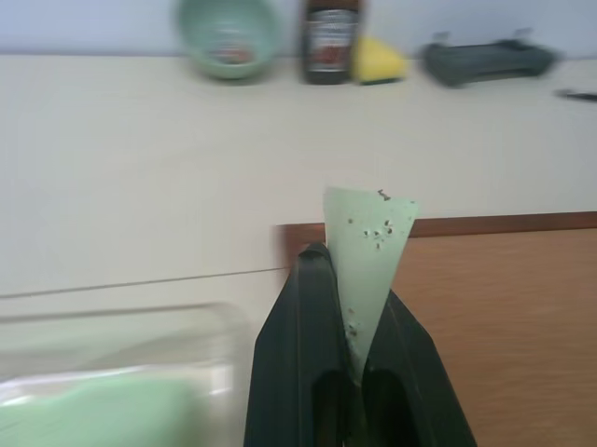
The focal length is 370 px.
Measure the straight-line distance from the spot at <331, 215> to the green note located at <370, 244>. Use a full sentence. Measured in 3D, the distance from the spot at <331, 215> to the green note located at <370, 244> is 13 mm.
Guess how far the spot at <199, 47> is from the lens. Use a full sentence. The spot at <199, 47> is at a depth of 457 mm.
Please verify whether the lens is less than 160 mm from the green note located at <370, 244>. yes
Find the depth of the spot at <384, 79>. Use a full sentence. From where the picture was taken, the spot at <384, 79> is about 504 mm away.
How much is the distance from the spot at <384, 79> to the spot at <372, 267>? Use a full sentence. A straight line from the spot at <384, 79> to the spot at <372, 267> would be 492 mm long.
